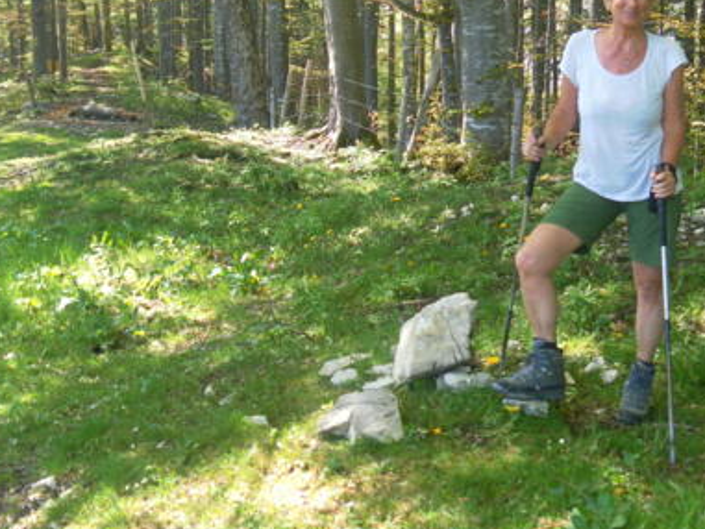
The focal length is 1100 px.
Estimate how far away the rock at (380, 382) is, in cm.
433.0
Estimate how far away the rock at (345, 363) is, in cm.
435.0
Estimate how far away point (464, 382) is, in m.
4.192
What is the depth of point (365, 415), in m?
3.792
